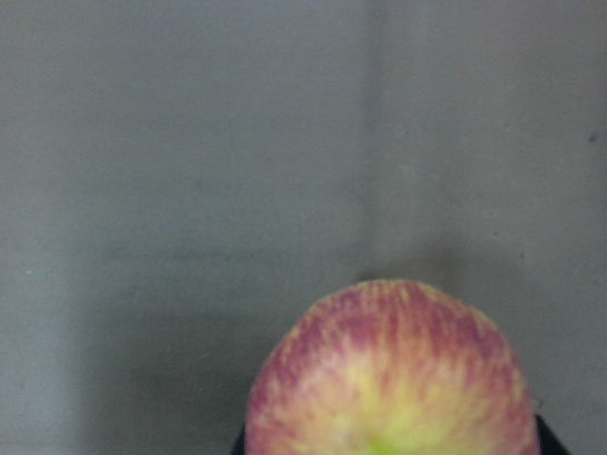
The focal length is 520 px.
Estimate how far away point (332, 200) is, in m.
0.149
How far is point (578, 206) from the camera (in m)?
0.145
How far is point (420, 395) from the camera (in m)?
0.092
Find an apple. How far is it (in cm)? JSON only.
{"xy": [391, 426], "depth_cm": 9.1}
